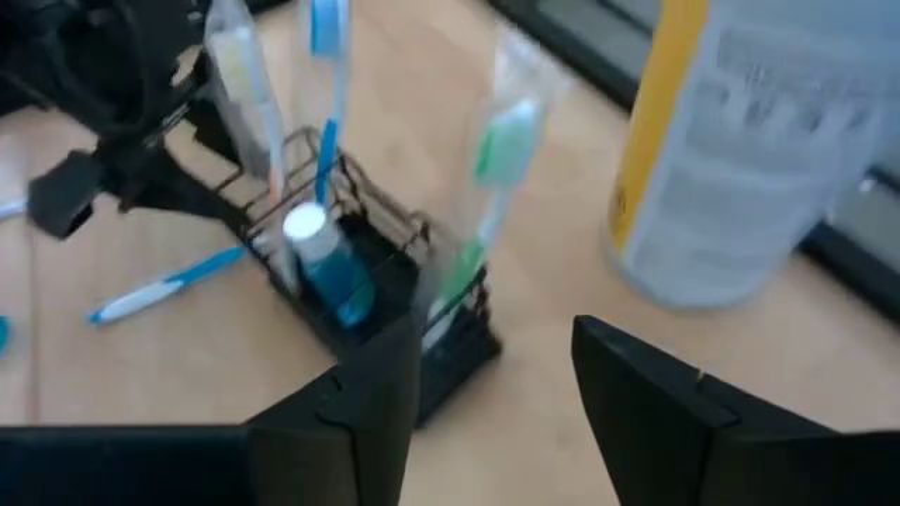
Do you know how far the fingertips are from the white cap?
a. 9 centimeters
b. 23 centimeters
c. 15 centimeters
Answer:
c.
How far away from the viewer does the blue bottle near (335,273) sit?
a. 91 centimeters
b. 25 centimeters
c. 173 centimeters
d. 48 centimeters
Answer:
b.
Left or right: where is the blue bottle near (335,273) relative to the jaws?
a. left
b. right
Answer:
a.
